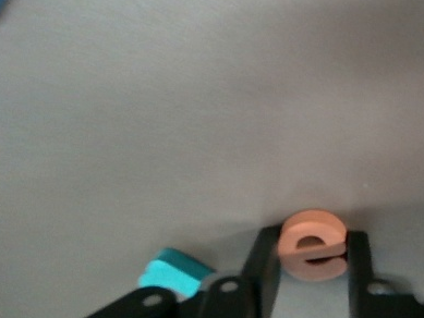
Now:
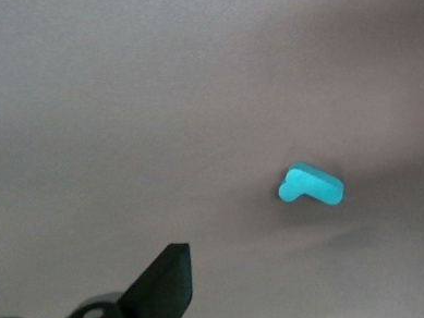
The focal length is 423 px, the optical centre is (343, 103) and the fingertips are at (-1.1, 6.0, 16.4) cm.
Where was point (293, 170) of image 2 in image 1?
[157, 261]
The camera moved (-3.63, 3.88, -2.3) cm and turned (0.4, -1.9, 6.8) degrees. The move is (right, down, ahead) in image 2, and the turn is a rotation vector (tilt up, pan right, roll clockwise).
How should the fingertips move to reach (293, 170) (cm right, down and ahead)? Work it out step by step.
In image 1: (157, 261)
Lens distortion: small
Without the rotation = (157, 261) rotated by (-0.4, 1.9, -6.8) degrees = (193, 282)
Shift in y = 282 - 170 = 112 px
Pixels from centre = 282 - 103 = 179 px
Depth = (focal length * move down - pixels from centre * move ahead) / shift = (423 * 3.88 - 179 * (-2.3)) / 112 = (1641.24 - (-411.7)) / 112 = 2052.94 / 112 = 18.3 cm
Right of the camera = (x - centre x) * depth / focal length = (293 - 343) * 18.3 / 423 = -2.2 cm
Down from the camera = (y - centre y) * depth / focal length = (170 - 103) * 18.3 / 423 = 2.9 cm
Offset = (right, down, depth) - fingertips = (-2.2, 2.9, 18.3) - (-1.1, 6.0, 16.4) = (-1.1, -3.1, 1.9) cm
Between the fingers? no
